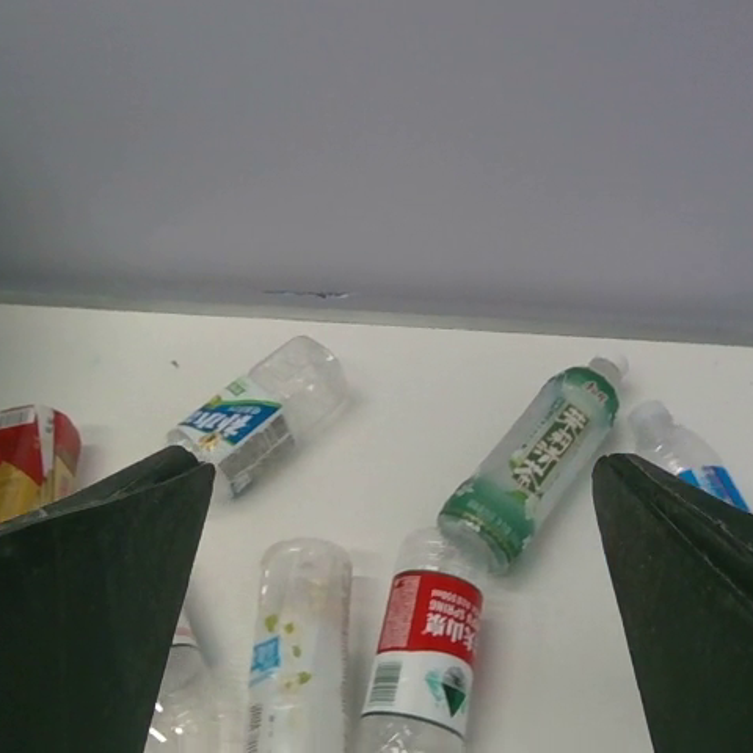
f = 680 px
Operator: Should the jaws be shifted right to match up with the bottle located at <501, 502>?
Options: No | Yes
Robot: Yes
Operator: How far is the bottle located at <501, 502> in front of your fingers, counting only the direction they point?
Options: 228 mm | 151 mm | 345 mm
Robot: 151 mm
